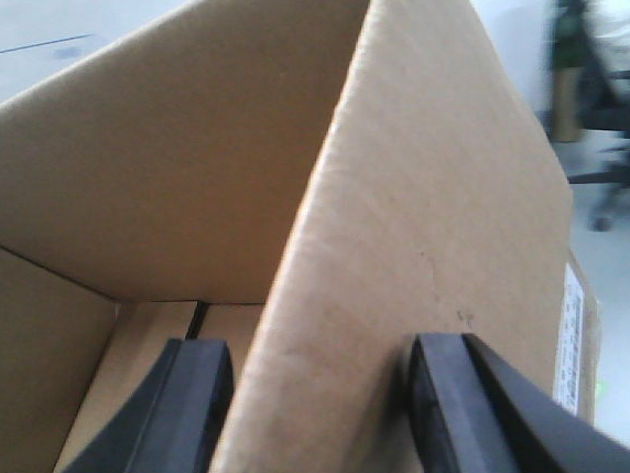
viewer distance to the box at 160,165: 25 cm
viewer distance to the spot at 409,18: 13 cm
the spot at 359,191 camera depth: 11 cm
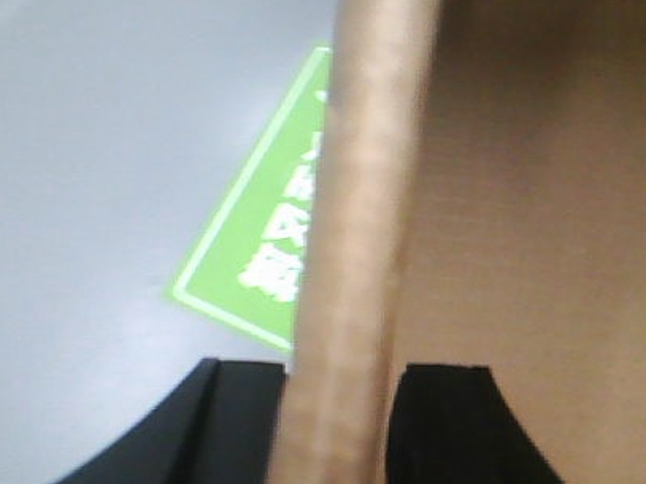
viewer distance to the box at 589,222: 30 cm
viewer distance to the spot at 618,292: 29 cm
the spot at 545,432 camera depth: 29 cm
